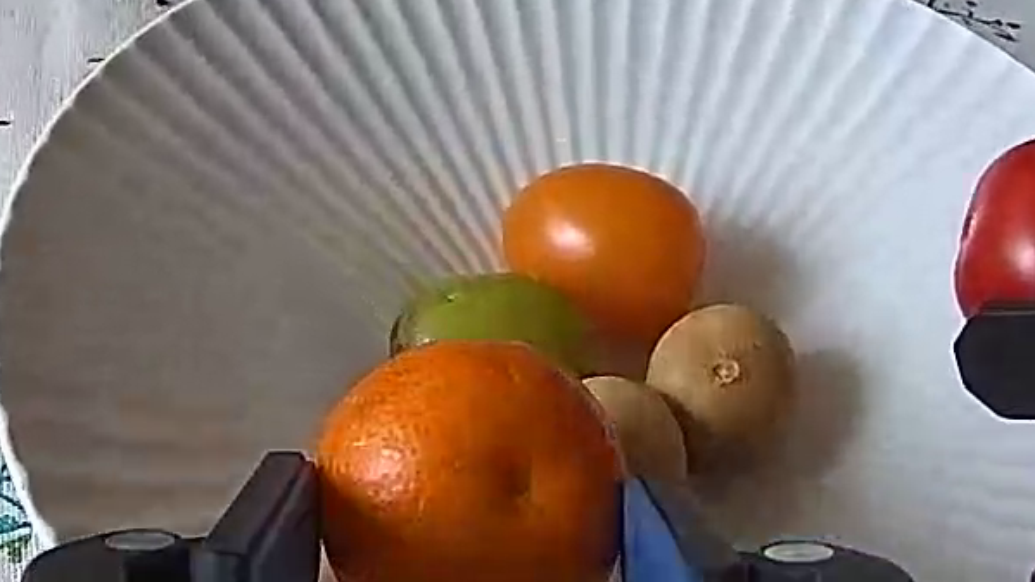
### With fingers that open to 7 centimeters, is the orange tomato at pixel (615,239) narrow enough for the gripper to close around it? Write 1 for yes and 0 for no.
1

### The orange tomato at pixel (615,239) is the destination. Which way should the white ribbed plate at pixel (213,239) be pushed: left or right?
right

